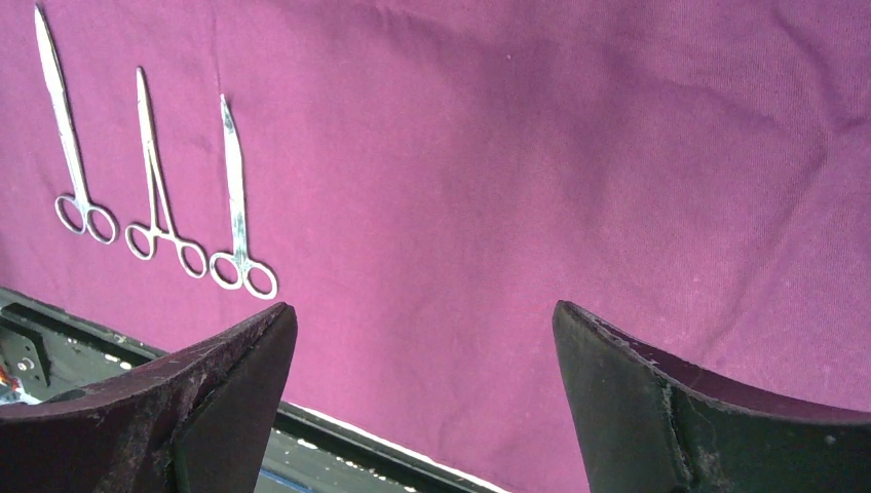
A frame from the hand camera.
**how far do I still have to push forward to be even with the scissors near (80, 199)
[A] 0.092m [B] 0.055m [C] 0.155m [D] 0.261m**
[C]

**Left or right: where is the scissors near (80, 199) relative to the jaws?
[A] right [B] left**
[B]

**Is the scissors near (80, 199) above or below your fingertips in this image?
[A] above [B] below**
[A]

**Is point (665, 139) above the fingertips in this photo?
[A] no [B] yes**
[B]

